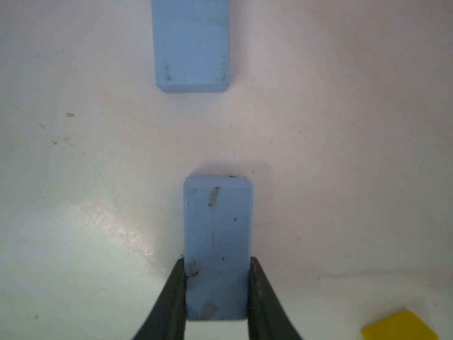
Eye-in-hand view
To grab the yellow block at column 403, row 326, do I steer left or right?
Answer: Right.
Does the ray from the fingers go within 4 cm of the blue block at column 190, row 23?
Answer: No.
Looking at this photo, what's the depth of the yellow block at column 403, row 326?
Answer: 10.5 cm.
What advance is still needed to bring the fingertips level with the blue block at column 190, row 23?
Answer: 2.2 cm.
